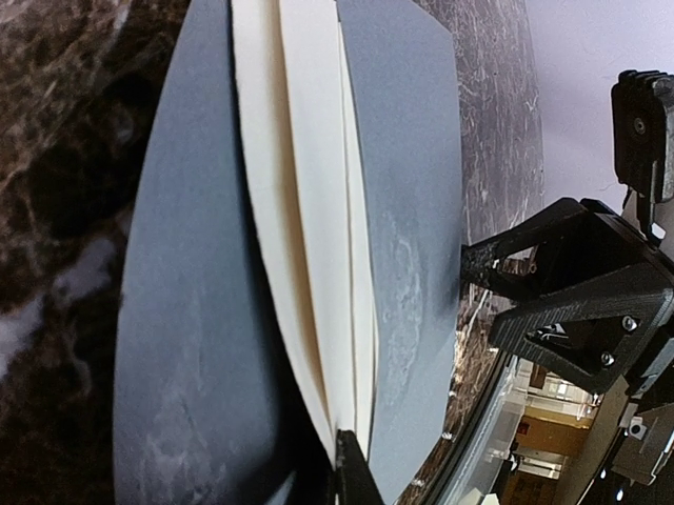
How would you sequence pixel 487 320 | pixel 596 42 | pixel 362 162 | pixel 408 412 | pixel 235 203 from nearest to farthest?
pixel 235 203, pixel 362 162, pixel 408 412, pixel 487 320, pixel 596 42

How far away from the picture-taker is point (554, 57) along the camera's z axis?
496mm

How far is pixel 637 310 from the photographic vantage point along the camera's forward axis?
105mm

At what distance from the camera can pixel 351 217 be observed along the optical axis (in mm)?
91

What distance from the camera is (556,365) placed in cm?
13.1

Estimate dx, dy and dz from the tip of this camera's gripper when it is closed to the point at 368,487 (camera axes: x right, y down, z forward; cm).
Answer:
(0.6, -0.5, -2.7)

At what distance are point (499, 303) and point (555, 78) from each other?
1.662 ft

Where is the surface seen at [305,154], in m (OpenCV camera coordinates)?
(-0.005, -0.022, 0.076)

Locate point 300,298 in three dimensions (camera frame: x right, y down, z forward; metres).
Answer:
(-0.006, 0.010, 0.079)

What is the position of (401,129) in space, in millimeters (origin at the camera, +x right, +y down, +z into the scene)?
(24, -41, 112)

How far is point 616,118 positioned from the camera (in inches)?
4.73

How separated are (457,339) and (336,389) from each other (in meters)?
0.120

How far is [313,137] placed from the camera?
0.077m

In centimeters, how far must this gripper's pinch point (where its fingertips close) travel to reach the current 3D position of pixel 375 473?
4.8

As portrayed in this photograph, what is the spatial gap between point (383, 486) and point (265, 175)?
0.137m

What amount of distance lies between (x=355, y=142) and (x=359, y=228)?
0.89 inches

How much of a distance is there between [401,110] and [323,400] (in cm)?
9.2

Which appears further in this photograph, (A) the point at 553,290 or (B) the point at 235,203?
(A) the point at 553,290

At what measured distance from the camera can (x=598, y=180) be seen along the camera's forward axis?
53.3cm

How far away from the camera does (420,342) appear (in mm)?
139

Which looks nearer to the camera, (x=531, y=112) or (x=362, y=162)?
(x=362, y=162)

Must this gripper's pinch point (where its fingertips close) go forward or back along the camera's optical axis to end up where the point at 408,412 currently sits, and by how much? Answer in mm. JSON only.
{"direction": "forward", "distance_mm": 47}

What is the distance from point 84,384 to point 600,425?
5706mm

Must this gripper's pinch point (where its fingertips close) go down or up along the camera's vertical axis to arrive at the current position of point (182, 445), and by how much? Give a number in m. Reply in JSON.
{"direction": "up", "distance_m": 0.017}

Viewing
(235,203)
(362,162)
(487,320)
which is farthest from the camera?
(487,320)

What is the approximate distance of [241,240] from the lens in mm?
68
